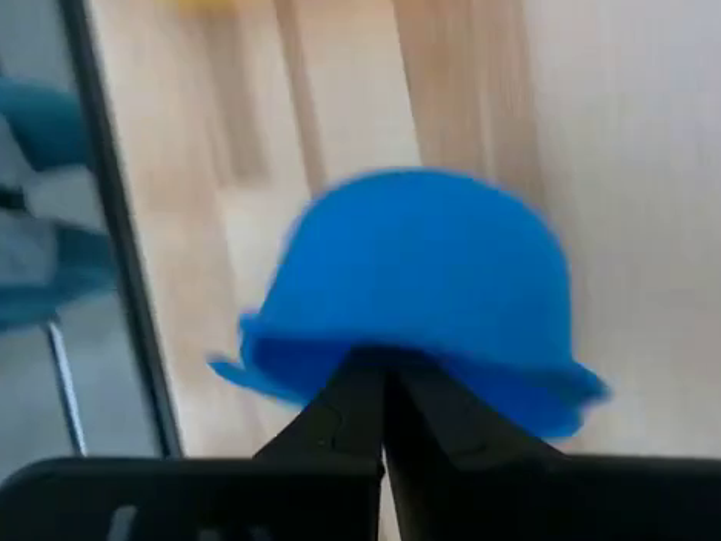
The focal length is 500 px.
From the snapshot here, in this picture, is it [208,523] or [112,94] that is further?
[112,94]

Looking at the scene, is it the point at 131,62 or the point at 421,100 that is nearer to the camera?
the point at 421,100

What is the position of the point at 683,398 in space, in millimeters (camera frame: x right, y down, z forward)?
(92, 37, 147)

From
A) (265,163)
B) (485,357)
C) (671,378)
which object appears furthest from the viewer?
(265,163)

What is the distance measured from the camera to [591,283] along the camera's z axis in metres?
0.153

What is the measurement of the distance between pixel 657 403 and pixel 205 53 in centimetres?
20.8

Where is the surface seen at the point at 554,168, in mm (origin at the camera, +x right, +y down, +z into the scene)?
(58, -31, 153)

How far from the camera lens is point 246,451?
0.233 m

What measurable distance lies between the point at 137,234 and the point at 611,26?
213mm

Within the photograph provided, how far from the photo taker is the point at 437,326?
11.3cm

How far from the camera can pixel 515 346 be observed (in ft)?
0.386

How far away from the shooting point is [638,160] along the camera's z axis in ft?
0.468

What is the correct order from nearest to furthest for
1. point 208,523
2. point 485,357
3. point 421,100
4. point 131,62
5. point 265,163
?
1. point 208,523
2. point 485,357
3. point 421,100
4. point 265,163
5. point 131,62

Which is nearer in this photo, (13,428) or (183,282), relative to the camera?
(183,282)

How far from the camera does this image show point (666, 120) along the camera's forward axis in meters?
0.138

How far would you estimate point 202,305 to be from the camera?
0.230 meters

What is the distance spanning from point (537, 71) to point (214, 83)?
12.8cm

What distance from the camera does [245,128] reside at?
0.666ft

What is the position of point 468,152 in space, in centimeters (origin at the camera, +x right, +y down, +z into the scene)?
(3.4, -3.8, 16.4)

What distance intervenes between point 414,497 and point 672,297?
0.108 meters

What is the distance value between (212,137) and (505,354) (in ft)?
0.511

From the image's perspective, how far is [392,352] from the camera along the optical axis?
0.314ft
